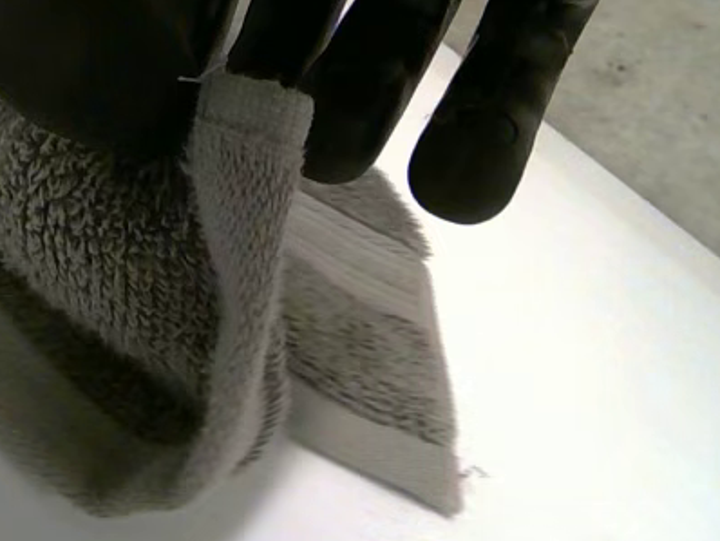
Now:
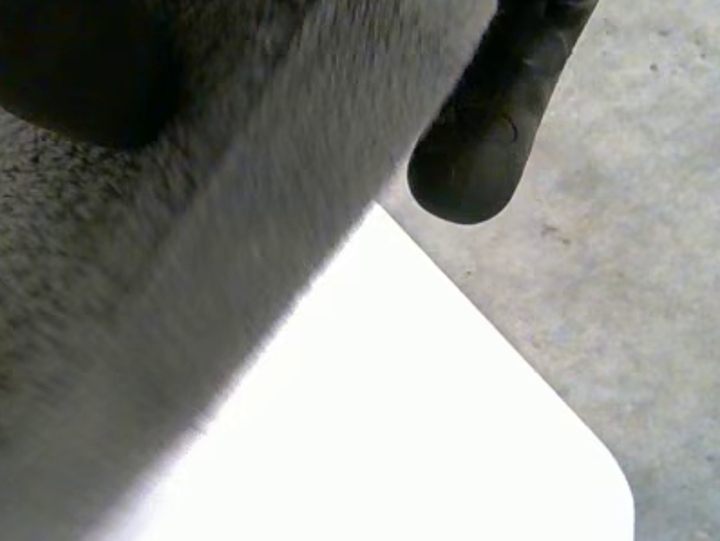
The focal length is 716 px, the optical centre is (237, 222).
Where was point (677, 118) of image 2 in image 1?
out of view
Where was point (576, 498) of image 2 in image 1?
out of view
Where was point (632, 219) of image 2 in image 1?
out of view
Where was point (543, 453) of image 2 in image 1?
out of view
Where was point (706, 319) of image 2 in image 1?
out of view
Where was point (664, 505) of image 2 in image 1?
out of view
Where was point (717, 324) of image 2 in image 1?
out of view
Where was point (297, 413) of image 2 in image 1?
[711, 358]
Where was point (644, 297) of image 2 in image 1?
out of view
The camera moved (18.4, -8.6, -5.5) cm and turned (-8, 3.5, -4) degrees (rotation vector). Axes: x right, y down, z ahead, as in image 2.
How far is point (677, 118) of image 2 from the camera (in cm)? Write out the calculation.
Match in image 1: out of view, so can't triangulate
Depth by eye ≈ 58.3 cm
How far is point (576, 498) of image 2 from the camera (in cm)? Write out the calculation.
Match in image 1: out of view, so can't triangulate
Depth by eye ≈ 59.8 cm
